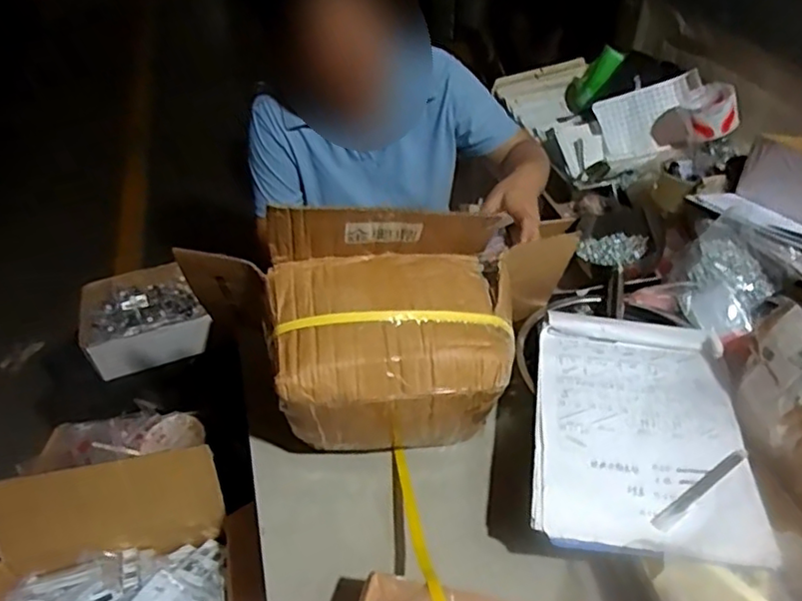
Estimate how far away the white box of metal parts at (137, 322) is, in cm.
124.1
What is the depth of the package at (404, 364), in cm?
68.2
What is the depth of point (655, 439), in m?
0.660
